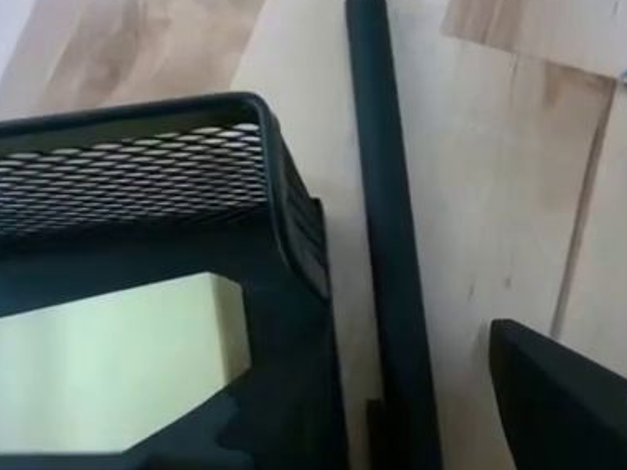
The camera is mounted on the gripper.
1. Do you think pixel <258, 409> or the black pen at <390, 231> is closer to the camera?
Pixel <258, 409>
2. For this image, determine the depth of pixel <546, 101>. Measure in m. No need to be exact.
Approximately 0.12 m
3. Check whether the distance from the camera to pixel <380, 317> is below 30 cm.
Yes
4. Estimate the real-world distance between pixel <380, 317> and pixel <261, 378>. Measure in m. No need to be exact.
Approximately 0.04 m
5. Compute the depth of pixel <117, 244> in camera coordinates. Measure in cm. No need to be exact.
Approximately 12 cm
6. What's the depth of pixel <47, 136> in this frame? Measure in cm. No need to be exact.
Approximately 8 cm
